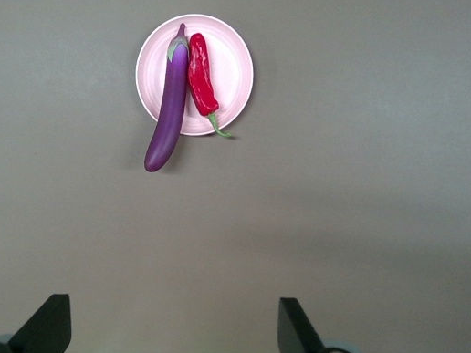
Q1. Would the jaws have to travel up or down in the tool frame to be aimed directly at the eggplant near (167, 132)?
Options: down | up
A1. up

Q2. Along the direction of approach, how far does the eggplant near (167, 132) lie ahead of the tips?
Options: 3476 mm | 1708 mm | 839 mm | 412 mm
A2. 412 mm

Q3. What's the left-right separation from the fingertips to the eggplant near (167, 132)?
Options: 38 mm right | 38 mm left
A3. 38 mm left

